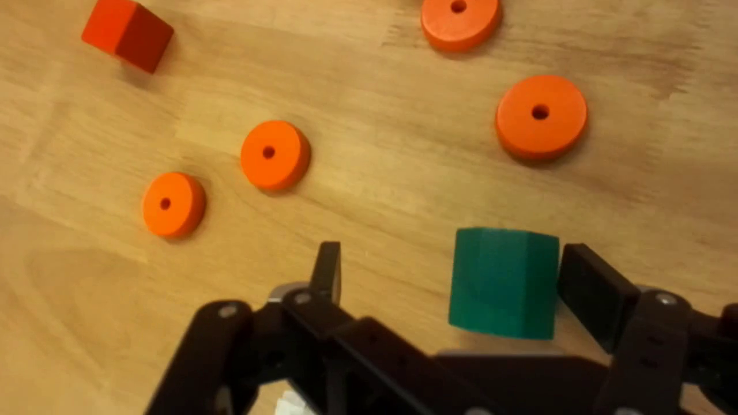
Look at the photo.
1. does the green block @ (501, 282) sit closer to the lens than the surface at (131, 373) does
yes
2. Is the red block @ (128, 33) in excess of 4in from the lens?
yes
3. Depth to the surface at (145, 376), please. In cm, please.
I'd estimate 23.5cm.
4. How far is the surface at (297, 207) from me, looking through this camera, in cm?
Looks like 22.0cm.
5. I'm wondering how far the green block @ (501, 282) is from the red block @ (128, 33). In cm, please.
I get 24.3cm.
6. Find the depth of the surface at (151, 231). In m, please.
Roughly 0.234m.
